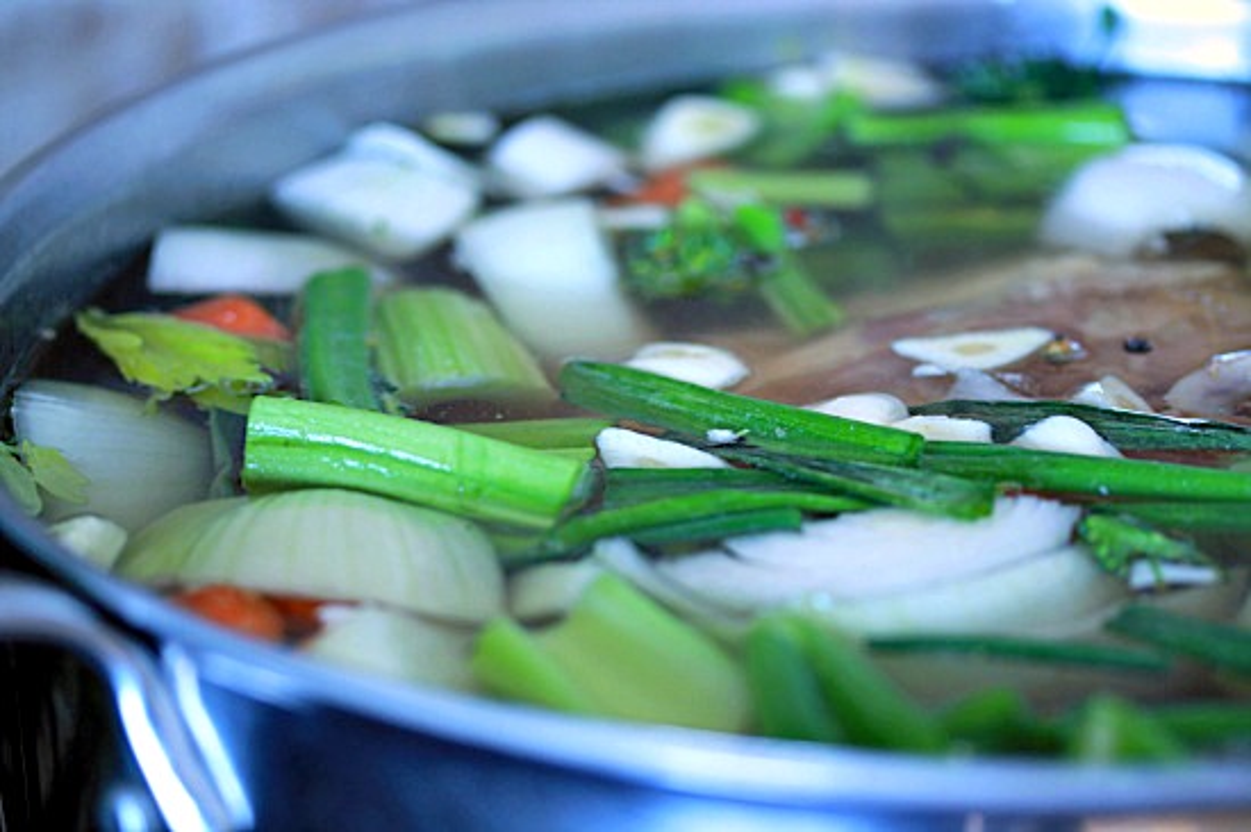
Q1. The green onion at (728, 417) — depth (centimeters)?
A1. approximately 45.5 cm

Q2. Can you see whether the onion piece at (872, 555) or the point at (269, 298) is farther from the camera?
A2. the point at (269, 298)

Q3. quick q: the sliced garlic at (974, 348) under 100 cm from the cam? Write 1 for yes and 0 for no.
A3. 1

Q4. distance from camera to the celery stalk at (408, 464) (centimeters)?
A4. approximately 43.7 cm

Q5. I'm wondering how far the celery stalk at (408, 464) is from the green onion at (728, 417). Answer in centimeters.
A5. approximately 6.0 cm

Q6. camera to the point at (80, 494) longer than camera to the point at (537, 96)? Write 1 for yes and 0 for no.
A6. 0

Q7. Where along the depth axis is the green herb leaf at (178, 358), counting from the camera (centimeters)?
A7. approximately 49.4 cm

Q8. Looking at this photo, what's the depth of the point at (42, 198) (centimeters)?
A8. approximately 49.9 cm

